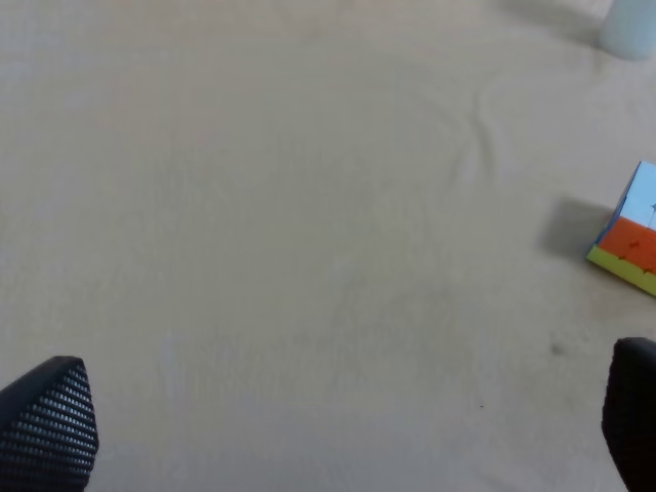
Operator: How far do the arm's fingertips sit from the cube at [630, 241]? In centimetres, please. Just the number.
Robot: 33.7
